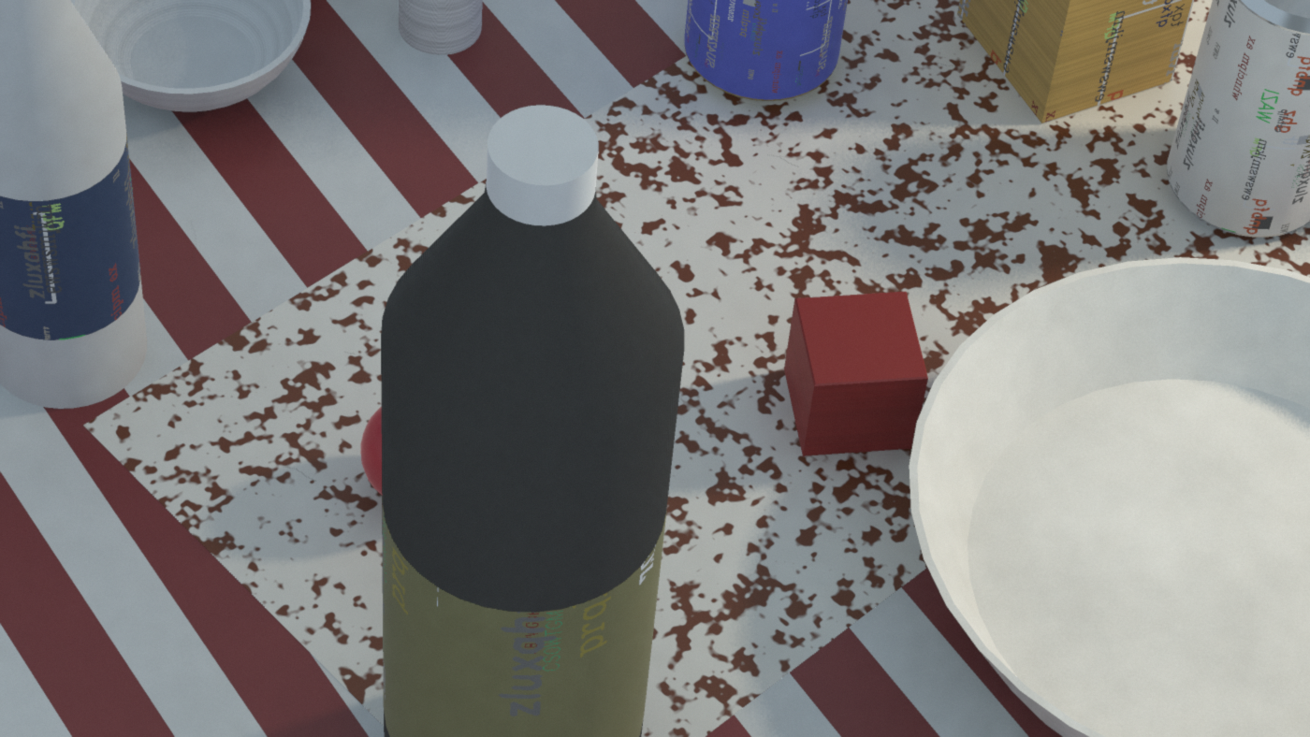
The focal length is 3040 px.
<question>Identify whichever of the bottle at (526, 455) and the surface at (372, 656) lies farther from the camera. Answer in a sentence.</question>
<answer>The surface at (372, 656) is deeper.</answer>
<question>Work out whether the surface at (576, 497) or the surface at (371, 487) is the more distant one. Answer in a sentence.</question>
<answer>My answer is the surface at (371, 487).</answer>
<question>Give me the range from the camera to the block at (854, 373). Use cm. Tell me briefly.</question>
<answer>Estimated at 113cm.</answer>
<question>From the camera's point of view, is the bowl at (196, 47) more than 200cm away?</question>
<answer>Nope</answer>
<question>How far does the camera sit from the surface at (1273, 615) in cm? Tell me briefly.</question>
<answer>Close to 112cm.</answer>
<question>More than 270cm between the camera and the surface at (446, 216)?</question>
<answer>Nope</answer>
